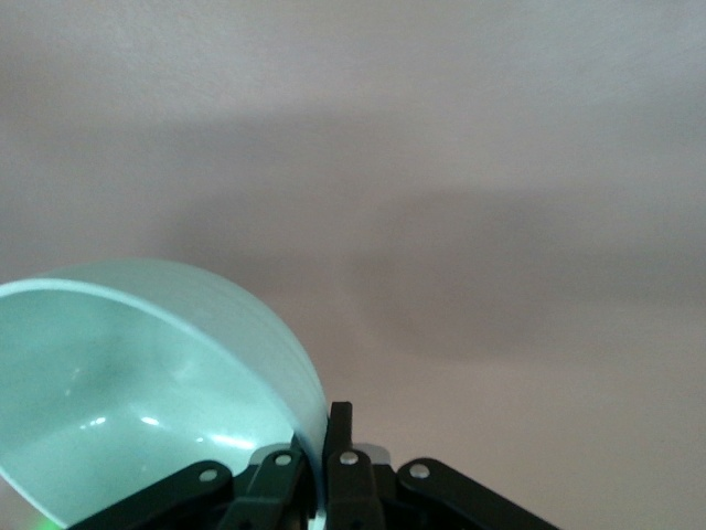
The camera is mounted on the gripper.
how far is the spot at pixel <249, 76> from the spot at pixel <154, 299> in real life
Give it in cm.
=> About 22.4 cm.
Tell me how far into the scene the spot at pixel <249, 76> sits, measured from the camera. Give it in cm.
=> About 28.9 cm.
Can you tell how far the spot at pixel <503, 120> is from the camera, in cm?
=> About 26.9 cm.
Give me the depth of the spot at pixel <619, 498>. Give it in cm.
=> About 36.6 cm.
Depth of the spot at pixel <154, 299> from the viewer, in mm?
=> About 114 mm.
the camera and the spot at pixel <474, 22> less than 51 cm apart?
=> Yes.
